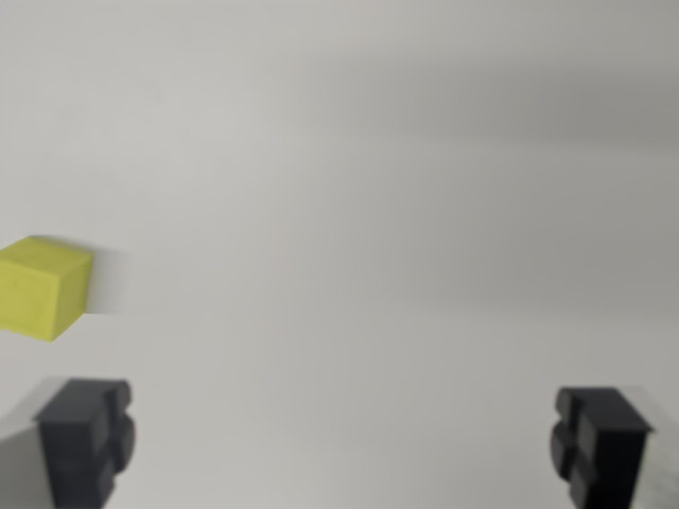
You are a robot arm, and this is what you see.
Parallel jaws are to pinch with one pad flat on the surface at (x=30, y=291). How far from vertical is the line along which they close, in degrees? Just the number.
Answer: 2
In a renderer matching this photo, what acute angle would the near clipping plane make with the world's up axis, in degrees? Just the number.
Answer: 75
